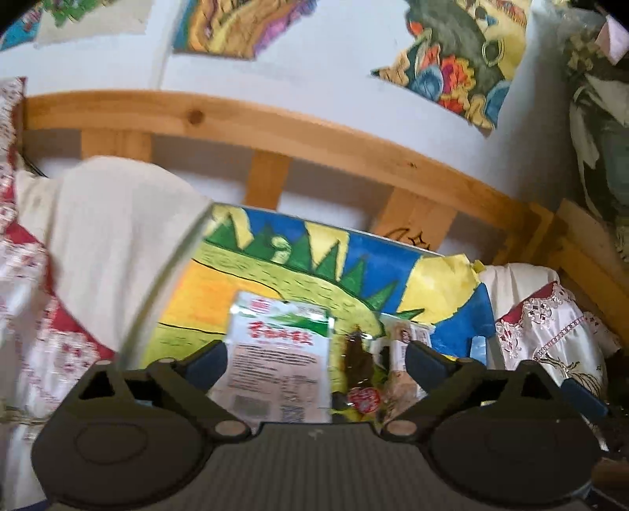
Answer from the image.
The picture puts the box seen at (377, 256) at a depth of 35.5 cm.
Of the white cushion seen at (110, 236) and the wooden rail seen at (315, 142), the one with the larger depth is the wooden rail.
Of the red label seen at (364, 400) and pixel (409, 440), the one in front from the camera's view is pixel (409, 440).
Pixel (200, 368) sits 10.6 cm from the camera.
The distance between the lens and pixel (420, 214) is 40.3 cm.
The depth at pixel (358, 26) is 29.4 cm.
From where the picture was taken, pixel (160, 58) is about 28.3 cm away.
